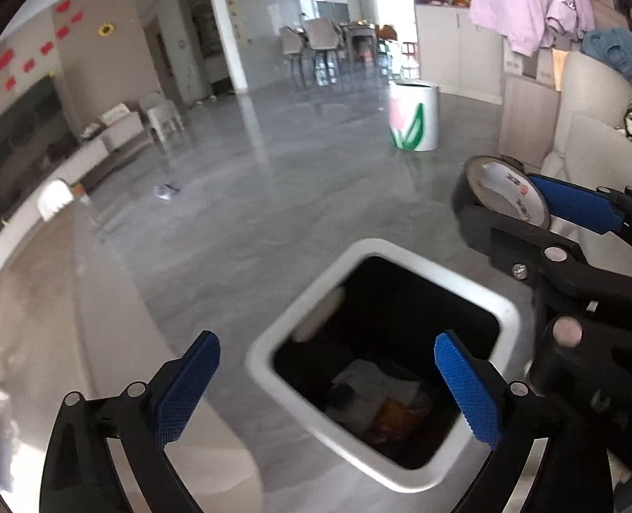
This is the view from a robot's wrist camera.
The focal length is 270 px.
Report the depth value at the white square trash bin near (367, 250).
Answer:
roughly 29.6 centimeters
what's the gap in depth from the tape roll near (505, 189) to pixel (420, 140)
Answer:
roughly 91.3 centimeters
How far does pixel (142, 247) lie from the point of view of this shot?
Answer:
roughly 93.7 centimeters
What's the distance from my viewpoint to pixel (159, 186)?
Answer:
roughly 131.5 centimeters
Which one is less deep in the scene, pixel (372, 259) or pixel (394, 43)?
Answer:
pixel (372, 259)
